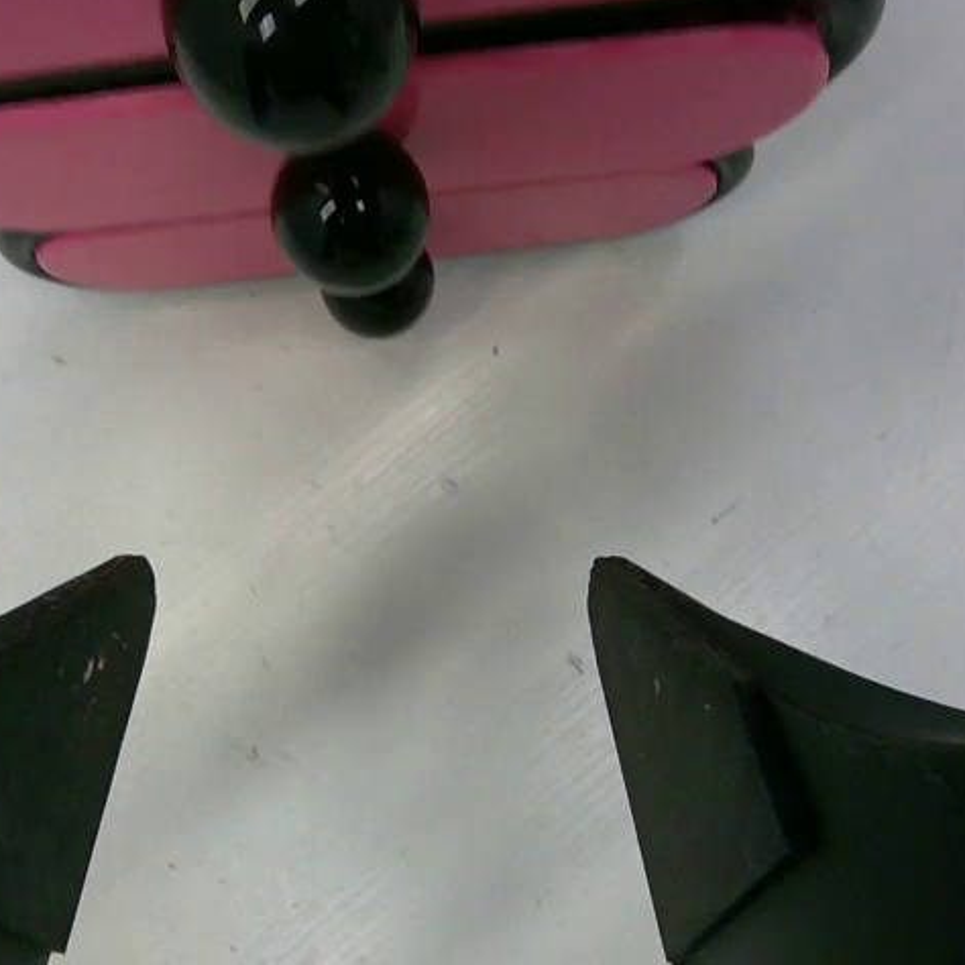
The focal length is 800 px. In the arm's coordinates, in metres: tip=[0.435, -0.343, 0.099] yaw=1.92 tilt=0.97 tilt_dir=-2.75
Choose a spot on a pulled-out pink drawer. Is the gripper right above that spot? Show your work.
Pulled-out pink drawer: at (662, 100)
Spot straight below the gripper: (400, 566)
Gap right in the image: about 0.057 m
Gap up in the image: about 0.088 m
Image right, in the arm's axes = (cos(yaw), sin(yaw)) = (cos(1.92), sin(1.92)) = (-0.342, 0.940)
Image up, in the arm's axes = (-sin(yaw), cos(yaw)) = (-0.940, -0.342)
Move = gap right * image right + gap up * image up = 0.057 * (-0.342, 0.940) + 0.088 * (-0.940, -0.342) = (-0.102, 0.023) m
Target = tip + move = (0.435, -0.343) + (-0.102, 0.023) = (0.333, -0.320) m
Length of the move = sqrt((-0.102)^2 + 0.023^2) = 0.105 m
Lined up (within 0.02 m)? 0.105 >= 0.02, so no
